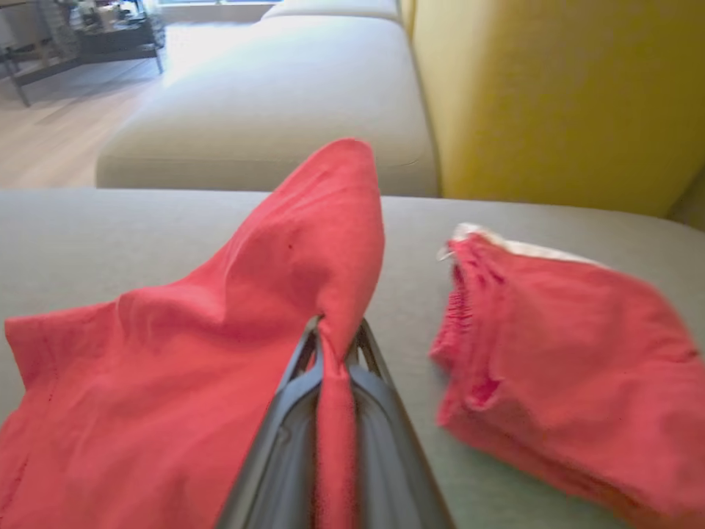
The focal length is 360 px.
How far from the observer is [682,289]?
0.323 meters

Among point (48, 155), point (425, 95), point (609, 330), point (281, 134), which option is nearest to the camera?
point (609, 330)

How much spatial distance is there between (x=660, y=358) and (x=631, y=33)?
1.126ft

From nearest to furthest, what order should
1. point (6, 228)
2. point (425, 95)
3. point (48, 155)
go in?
point (6, 228)
point (425, 95)
point (48, 155)

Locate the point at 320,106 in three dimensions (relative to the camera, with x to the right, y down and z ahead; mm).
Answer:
(-55, -275, 632)

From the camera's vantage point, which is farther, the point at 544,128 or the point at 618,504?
the point at 544,128

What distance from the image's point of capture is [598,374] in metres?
0.201

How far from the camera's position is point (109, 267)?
0.281 metres

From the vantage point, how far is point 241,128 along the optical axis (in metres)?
0.571

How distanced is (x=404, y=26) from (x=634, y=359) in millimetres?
1541

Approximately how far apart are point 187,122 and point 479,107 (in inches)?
17.64

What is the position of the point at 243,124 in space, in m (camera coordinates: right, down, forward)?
(-0.175, -0.225, 0.578)

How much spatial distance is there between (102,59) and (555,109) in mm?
2616

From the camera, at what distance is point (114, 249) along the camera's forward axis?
299 millimetres

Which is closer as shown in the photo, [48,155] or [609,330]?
[609,330]

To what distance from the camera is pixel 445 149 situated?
563 millimetres

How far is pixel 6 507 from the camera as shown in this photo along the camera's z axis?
139mm

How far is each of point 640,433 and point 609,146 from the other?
387 millimetres

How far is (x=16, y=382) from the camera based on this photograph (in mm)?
206

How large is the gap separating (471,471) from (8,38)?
3.190 m

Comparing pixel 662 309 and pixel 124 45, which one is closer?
pixel 662 309

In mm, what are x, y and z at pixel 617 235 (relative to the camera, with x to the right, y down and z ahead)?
(273, -30, 388)

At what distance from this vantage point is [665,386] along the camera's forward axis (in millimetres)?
200
